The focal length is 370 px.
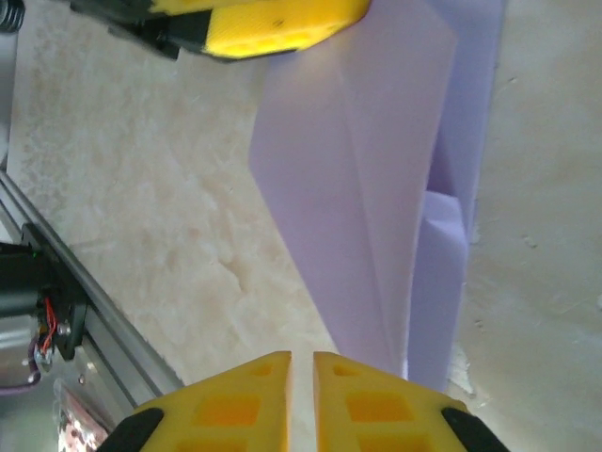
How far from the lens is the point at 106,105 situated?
301 mm

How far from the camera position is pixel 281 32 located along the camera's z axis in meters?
0.135

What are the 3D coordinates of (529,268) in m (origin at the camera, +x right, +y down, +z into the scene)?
(0.065, 0.011, 0.104)

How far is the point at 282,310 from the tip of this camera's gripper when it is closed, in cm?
7.6

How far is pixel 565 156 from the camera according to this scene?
0.098m

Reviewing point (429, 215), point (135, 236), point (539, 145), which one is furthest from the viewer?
point (135, 236)

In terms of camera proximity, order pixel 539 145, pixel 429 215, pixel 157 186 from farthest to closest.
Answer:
pixel 157 186
pixel 429 215
pixel 539 145

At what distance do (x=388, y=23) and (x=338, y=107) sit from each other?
34 millimetres

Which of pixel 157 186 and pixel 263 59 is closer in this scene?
pixel 263 59

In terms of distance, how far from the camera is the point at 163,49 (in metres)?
0.148

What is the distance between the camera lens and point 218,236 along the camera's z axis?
0.655ft

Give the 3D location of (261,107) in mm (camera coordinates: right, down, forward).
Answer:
(-19, -59, 177)

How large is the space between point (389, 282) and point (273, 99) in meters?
0.100

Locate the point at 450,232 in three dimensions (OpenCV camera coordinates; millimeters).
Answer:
(48, 1, 119)

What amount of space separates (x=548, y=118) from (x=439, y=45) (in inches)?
1.67

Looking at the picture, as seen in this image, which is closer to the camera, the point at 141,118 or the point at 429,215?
the point at 429,215

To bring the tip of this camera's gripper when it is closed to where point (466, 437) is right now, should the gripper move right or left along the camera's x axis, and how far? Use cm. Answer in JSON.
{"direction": "right", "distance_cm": 2.5}

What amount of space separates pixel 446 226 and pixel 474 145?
0.026m

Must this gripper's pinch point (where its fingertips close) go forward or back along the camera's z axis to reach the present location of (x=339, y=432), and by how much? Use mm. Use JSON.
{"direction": "back", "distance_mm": 36}

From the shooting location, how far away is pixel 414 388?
7.1cm

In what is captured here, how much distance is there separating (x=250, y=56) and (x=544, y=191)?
0.123 meters

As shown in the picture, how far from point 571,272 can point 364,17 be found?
0.367 ft

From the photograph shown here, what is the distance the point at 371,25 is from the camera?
0.138m

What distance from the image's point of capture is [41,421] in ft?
1.285

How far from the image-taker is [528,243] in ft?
0.341

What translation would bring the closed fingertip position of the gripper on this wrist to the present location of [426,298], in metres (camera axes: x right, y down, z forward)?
(0.041, -0.012, 0.030)

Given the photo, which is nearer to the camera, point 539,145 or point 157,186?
point 539,145
